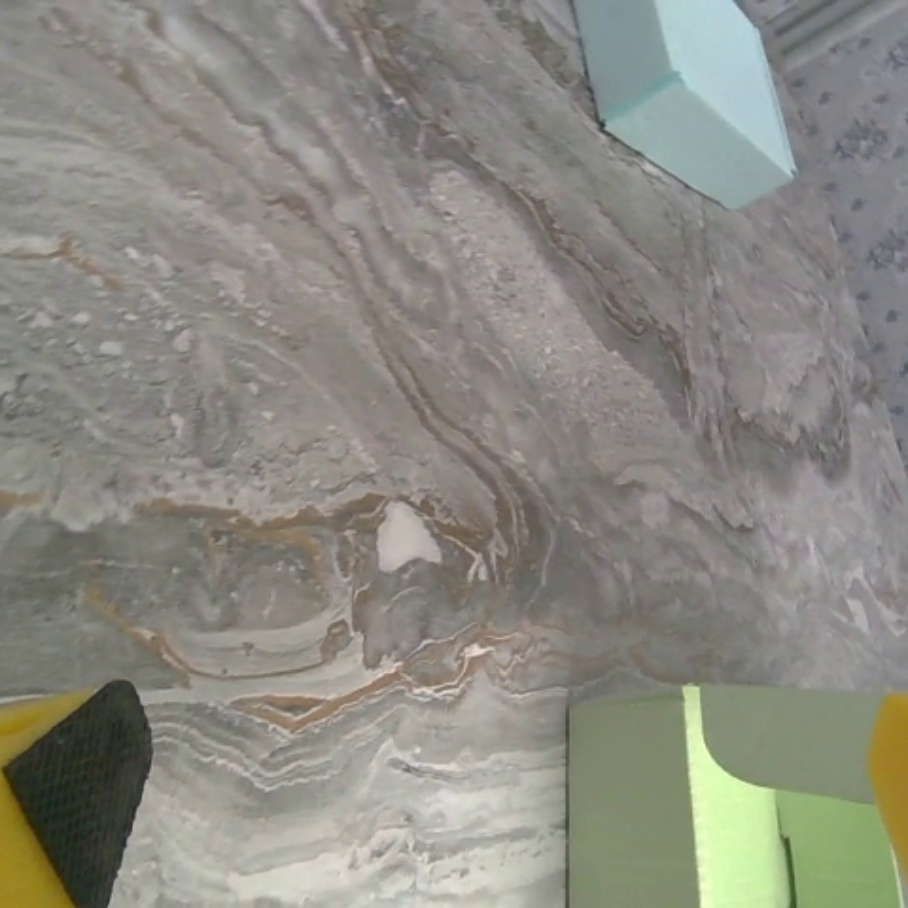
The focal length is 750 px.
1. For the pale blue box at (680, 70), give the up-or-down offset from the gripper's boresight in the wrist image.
up: 8.4 cm
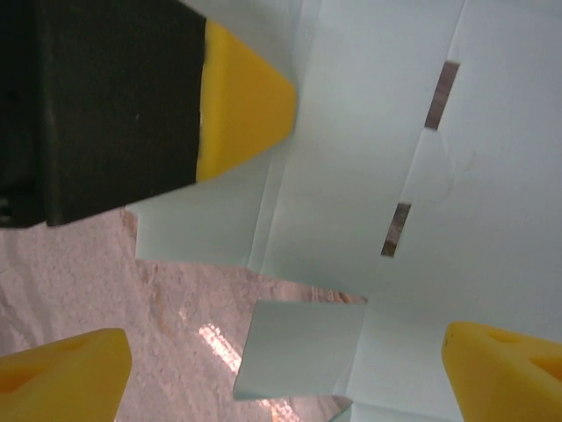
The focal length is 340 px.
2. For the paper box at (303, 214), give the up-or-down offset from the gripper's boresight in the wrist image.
up: 2.2 cm
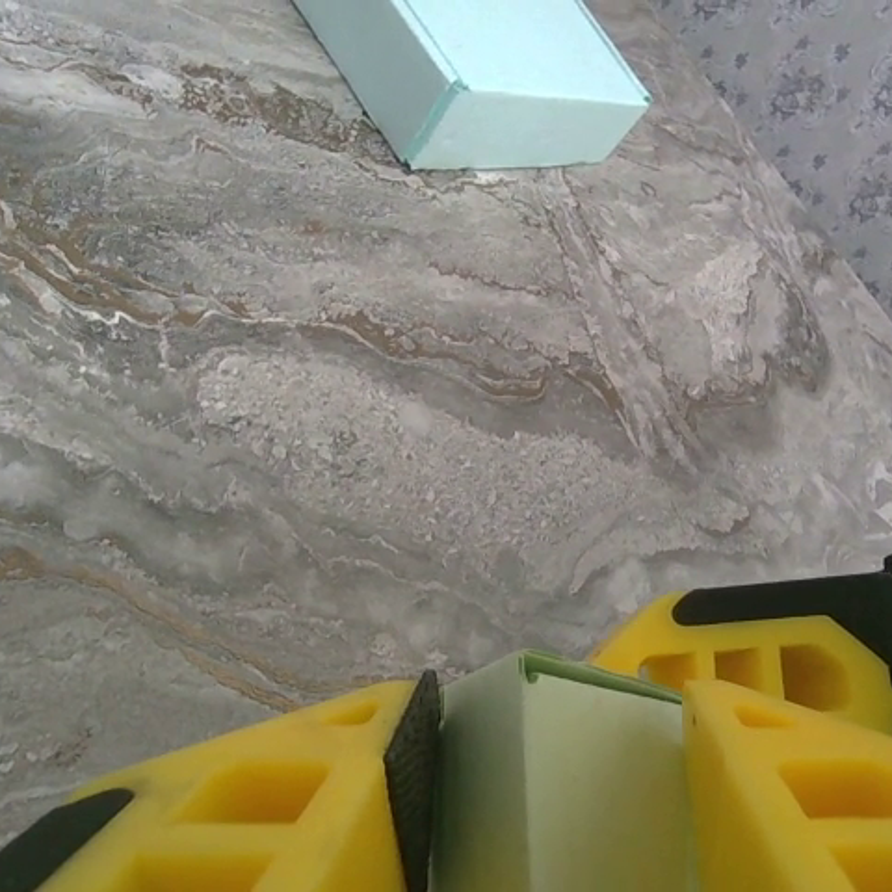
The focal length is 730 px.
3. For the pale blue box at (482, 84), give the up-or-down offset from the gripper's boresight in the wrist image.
up: 7.7 cm
